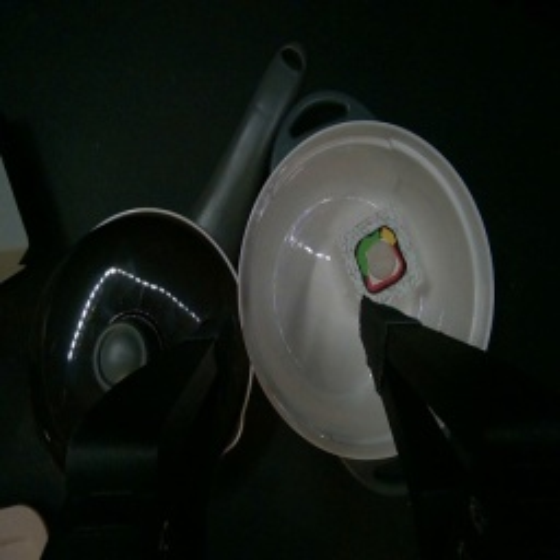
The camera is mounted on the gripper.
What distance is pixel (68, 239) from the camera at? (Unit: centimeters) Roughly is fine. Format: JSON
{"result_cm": 34}
